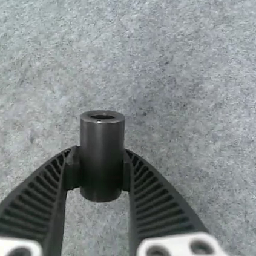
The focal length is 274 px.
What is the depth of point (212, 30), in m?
0.263
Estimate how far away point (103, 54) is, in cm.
27.8
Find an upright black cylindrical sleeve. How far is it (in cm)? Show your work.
Location: (101, 138)
Edges: (101, 110), (101, 201)
Size in pixels = 201 - 110 = 91 px
True size ≈ 4.3 cm
Depth = focal length * true size / size in pixels = 274 * 4.3 / 91 = 12.9 cm
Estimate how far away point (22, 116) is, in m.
0.268
